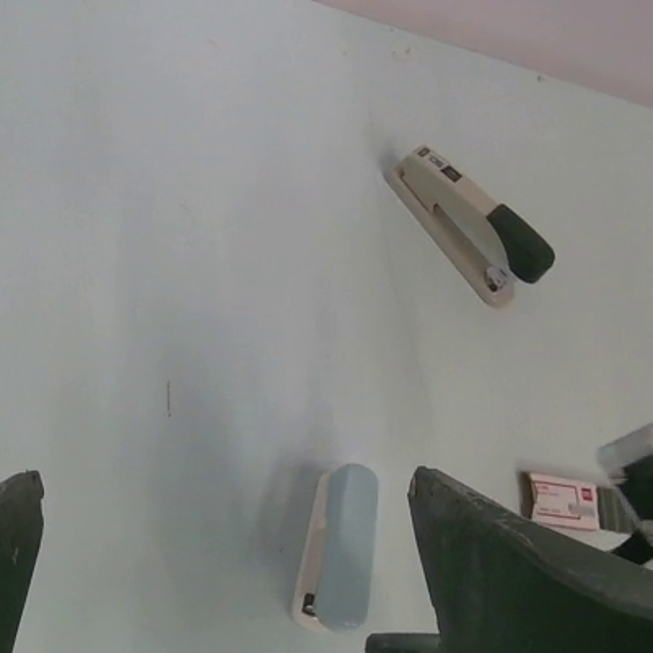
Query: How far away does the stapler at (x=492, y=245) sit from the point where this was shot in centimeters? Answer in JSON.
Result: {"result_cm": 51.4}
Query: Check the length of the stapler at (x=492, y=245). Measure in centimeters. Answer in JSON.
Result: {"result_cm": 14.0}
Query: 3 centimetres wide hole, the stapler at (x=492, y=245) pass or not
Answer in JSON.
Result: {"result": false}
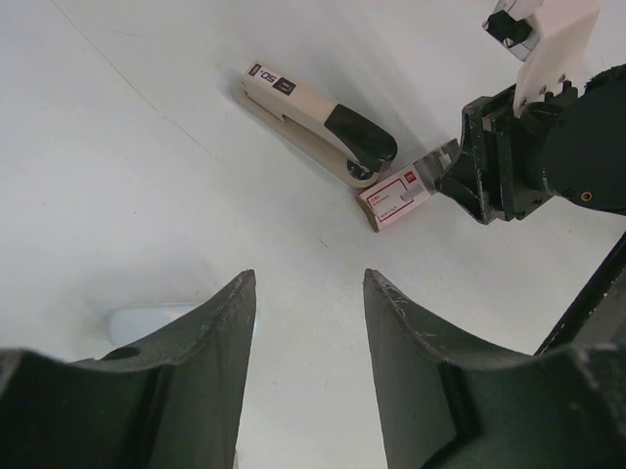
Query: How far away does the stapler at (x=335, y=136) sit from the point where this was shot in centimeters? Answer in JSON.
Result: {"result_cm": 31.7}
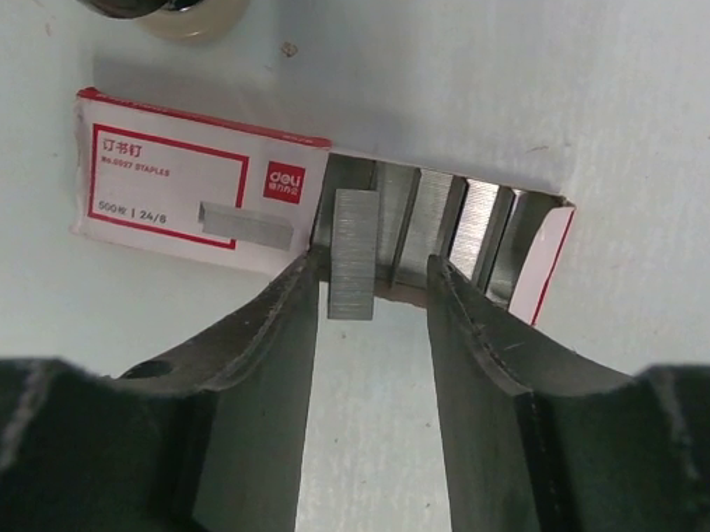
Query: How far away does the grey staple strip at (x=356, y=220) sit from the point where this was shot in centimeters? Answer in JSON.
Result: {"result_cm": 15.0}
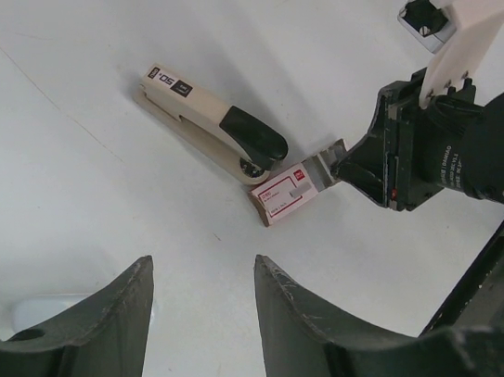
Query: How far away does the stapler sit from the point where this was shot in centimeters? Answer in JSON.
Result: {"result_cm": 32.4}
